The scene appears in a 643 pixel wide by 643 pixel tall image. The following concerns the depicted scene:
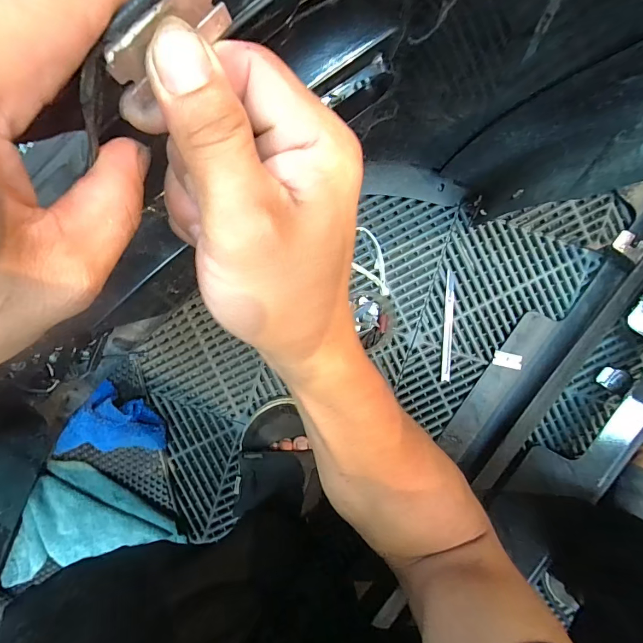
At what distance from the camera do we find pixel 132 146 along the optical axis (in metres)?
0.13

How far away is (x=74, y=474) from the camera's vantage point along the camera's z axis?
0.55 metres

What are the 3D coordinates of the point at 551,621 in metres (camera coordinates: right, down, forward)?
(0.134, 0.175, 0.219)

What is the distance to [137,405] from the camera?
0.53m

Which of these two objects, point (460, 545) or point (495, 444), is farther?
point (495, 444)

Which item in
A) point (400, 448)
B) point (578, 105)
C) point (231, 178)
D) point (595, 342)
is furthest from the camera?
point (595, 342)

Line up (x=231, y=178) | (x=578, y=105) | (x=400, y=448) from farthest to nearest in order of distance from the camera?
(x=578, y=105), (x=400, y=448), (x=231, y=178)

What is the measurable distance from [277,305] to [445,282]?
1.483 feet

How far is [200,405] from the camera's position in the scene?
563 mm

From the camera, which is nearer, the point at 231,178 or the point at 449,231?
the point at 231,178

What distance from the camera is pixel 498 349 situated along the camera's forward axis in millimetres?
539

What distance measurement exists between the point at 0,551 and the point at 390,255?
65.1cm

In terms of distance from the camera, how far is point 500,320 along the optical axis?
21.29 inches

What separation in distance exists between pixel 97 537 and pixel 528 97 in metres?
0.74

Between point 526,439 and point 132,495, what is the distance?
22.33 inches

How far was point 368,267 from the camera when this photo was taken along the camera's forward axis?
0.54m

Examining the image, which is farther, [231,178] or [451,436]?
[451,436]

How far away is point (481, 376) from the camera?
0.54m

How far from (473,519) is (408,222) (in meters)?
0.40

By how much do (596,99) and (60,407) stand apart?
2.320 feet

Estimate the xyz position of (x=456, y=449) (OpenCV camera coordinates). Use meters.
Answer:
(0.196, 0.186, 0.545)

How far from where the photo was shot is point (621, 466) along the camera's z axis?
1.558 ft

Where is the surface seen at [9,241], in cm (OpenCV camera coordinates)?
(-7.6, -2.0, 9.2)
